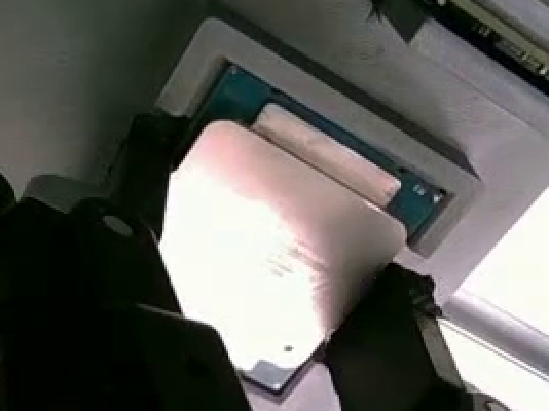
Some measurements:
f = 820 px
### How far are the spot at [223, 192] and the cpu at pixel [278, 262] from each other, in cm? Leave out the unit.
1.7

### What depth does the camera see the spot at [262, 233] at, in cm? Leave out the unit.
14.4

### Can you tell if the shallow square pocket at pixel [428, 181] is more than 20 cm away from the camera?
no

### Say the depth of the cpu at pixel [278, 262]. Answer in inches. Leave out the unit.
5.8

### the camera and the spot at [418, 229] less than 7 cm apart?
no

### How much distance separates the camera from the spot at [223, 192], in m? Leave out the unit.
0.140

